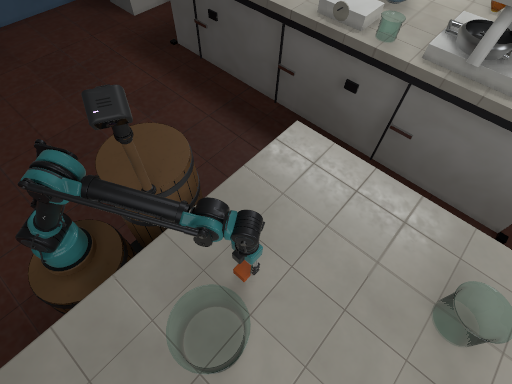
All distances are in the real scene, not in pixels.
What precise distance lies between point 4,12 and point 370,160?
4.257 metres

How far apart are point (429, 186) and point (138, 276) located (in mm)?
2196

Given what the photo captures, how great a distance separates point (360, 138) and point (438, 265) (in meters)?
1.592

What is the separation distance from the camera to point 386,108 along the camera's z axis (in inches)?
86.40

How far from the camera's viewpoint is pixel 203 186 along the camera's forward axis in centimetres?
235.8

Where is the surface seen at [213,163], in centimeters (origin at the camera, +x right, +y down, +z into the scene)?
(-34.4, -23.1, 248.8)

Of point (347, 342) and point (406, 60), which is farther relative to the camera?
point (406, 60)

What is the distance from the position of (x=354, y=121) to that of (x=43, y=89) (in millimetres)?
2879

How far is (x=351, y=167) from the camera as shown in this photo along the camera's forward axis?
1.353 meters

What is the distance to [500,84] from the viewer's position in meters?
1.666

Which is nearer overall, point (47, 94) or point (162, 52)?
point (47, 94)

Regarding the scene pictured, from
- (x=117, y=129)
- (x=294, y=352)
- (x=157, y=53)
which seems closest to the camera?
(x=117, y=129)

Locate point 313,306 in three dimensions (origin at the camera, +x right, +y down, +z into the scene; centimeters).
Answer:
(19.0, 37.8, 101.4)

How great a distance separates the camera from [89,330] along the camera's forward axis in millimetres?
951

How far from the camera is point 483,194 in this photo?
2102mm

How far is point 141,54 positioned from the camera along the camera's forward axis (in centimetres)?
329.7

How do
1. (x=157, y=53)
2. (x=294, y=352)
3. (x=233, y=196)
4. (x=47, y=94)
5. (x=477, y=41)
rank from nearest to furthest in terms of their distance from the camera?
(x=294, y=352) < (x=233, y=196) < (x=477, y=41) < (x=47, y=94) < (x=157, y=53)

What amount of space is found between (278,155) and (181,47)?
8.668 feet

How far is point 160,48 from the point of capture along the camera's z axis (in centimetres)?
337.2

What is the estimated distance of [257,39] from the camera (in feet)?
8.574

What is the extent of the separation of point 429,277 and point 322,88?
1.792 meters

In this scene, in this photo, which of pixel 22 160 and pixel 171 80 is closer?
pixel 22 160

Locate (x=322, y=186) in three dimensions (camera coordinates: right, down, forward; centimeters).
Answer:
(27.9, -2.3, 129.0)
